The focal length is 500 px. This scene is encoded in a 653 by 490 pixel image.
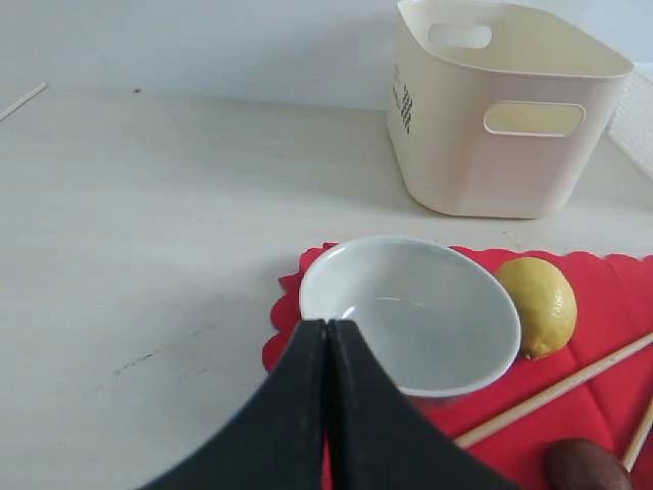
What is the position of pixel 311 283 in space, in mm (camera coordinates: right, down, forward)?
(-8, 37, 305)

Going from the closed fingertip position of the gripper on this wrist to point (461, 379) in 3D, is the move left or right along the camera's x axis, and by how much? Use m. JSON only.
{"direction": "right", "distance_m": 0.077}

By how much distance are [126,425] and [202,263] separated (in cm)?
13.6

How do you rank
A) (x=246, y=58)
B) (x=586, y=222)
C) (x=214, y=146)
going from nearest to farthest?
(x=586, y=222) → (x=214, y=146) → (x=246, y=58)

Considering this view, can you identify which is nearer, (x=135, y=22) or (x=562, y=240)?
(x=562, y=240)

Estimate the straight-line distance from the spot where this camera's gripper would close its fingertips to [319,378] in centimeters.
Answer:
3.0

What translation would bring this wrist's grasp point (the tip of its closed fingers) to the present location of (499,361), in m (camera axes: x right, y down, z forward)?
(0.090, 0.042, 0.147)

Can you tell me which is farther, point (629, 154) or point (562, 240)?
point (629, 154)

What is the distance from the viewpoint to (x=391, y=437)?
7.1cm

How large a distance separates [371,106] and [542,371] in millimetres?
421

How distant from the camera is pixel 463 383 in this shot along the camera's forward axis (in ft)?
0.930

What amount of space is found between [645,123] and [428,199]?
0.953ft

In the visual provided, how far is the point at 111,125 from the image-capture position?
563 millimetres

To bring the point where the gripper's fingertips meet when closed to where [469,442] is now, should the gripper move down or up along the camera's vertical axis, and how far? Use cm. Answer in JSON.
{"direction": "down", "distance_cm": 8.5}

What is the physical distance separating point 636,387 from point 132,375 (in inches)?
11.92

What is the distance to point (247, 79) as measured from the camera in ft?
2.073

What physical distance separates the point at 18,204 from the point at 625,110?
64.0 centimetres

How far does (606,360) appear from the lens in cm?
31.9

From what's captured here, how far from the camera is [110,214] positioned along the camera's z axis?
427 mm

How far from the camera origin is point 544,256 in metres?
0.414

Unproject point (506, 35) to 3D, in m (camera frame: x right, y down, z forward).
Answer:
(0.204, -0.210, 0.570)

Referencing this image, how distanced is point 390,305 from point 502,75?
181 mm

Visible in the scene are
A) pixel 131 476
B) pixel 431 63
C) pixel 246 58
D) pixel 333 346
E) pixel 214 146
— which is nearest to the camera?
pixel 333 346

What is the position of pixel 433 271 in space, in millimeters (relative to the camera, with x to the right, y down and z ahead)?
(72, 32, 334)

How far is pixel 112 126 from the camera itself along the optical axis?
561mm

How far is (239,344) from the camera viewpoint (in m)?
0.323

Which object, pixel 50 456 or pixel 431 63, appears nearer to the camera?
pixel 50 456
